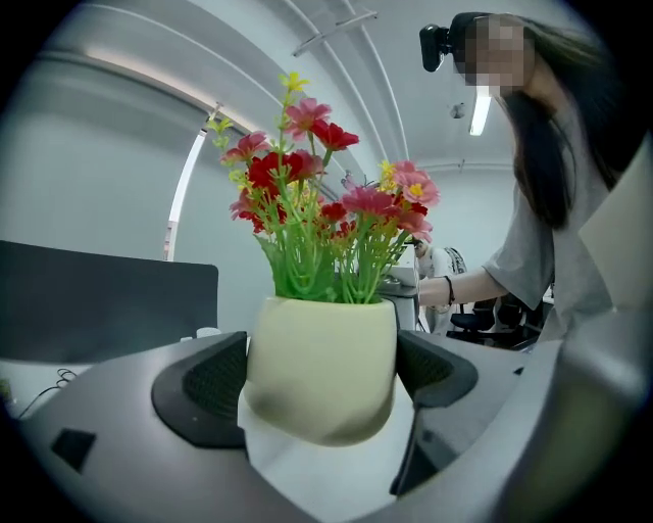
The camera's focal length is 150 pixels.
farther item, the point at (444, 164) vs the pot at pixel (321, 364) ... point at (444, 164)
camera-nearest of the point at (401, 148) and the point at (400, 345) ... point at (400, 345)
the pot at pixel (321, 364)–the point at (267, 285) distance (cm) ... 88.5
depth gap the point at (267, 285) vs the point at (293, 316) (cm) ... 80.3
